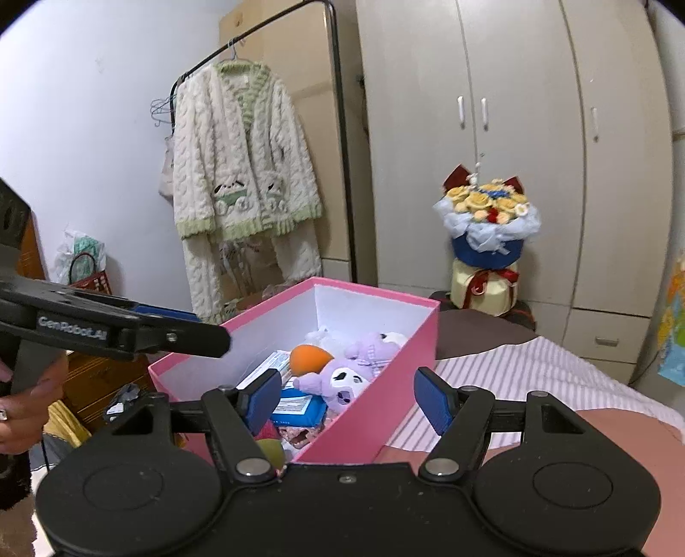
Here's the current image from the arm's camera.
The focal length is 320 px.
### Would you say the knit cardigan at [239, 163] or pixel [268, 61] is farther from the camera?
Pixel [268, 61].

### How far is pixel [204, 308] beyond pixel [444, 453] as seen from the camera? Report lengths in inches.
39.3 in.

### pixel [282, 133] further from lens than pixel [211, 499]
Write 1 for yes and 0 for no.
1

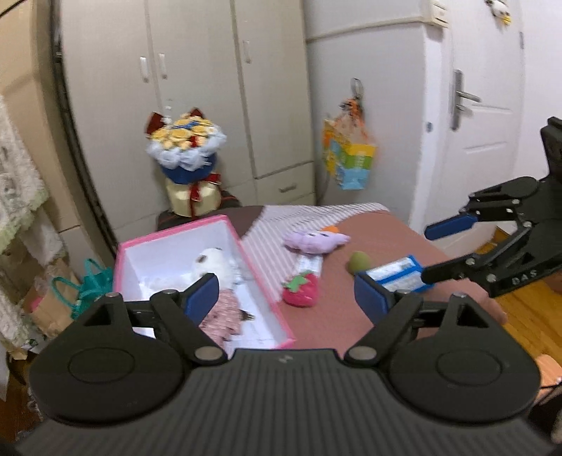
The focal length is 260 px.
### Would you say pixel [280, 98] or the blue tissue pack at [400, 273] is farther from the camera?
Pixel [280, 98].

### the colourful bag at [347, 158] further from lens than the small green toy at [358, 261]
Write 1 for yes and 0 for no.
1

